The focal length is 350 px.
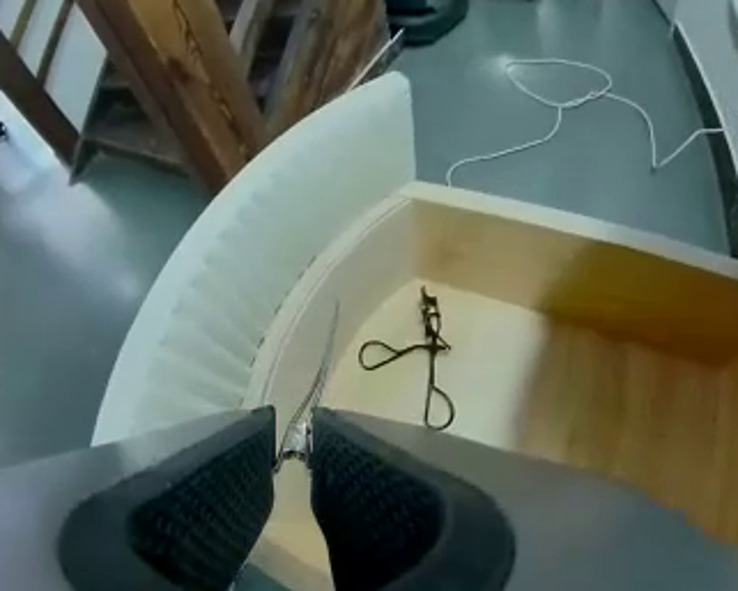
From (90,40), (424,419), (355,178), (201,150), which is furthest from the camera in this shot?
(90,40)

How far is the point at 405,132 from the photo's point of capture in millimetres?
189

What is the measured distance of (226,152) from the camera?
58.5 centimetres

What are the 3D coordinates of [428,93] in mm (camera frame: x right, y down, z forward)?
(262, -785, 1243)

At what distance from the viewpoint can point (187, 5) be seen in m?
0.370

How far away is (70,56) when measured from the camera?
1027 millimetres

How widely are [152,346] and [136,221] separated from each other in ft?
4.265

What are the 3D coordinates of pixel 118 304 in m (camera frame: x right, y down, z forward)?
(-0.809, 0.053, 0.953)

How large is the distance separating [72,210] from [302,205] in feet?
5.575

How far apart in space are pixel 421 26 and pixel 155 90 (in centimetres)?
138.3

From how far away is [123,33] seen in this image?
0.341 metres

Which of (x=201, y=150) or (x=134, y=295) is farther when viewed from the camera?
(x=134, y=295)

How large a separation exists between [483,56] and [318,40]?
84.5cm

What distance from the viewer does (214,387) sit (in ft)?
0.452

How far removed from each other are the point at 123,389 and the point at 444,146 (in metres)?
1.179

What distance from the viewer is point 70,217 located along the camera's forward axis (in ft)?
3.859

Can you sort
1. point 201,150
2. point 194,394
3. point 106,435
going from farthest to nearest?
point 201,150, point 194,394, point 106,435

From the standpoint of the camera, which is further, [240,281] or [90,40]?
[90,40]

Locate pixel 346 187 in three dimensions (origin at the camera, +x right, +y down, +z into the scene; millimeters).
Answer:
(-11, -58, 181)

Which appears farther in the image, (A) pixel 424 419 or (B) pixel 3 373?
(B) pixel 3 373

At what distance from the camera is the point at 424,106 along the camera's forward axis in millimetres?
1208

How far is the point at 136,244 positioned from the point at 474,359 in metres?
1.215

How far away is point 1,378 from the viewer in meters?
0.864
